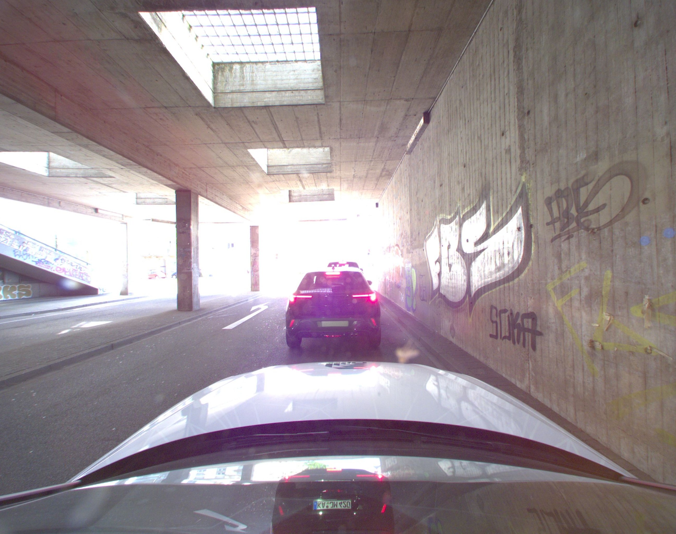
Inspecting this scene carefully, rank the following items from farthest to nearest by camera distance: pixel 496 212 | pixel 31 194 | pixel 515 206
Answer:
pixel 31 194 > pixel 496 212 > pixel 515 206

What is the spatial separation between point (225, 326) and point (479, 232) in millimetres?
6276

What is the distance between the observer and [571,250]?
7.44 ft

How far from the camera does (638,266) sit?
176cm

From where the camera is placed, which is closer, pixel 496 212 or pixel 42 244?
pixel 496 212

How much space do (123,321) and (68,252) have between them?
14.1 meters

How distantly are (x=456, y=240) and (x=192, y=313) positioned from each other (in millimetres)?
7837

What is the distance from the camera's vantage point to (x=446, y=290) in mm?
4968

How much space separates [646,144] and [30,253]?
2006 centimetres

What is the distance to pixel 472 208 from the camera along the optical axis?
392cm

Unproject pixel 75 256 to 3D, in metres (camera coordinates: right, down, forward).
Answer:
(-16.93, -0.54, 16.03)

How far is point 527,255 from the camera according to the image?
9.12 feet

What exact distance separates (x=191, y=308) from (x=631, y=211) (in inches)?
390

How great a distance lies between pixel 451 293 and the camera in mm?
4743

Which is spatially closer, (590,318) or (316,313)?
(590,318)

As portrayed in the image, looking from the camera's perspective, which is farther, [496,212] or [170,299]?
[170,299]

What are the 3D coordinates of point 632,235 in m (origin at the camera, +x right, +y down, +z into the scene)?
(2.04, -0.21, 1.78)

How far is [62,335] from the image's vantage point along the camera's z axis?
585 centimetres

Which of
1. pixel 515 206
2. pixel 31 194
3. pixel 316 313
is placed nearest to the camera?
pixel 515 206

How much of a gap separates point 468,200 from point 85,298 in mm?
19327

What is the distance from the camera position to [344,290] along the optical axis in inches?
175

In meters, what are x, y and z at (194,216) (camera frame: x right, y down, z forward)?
(-5.15, -1.69, 8.78)

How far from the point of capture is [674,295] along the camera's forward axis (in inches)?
61.5
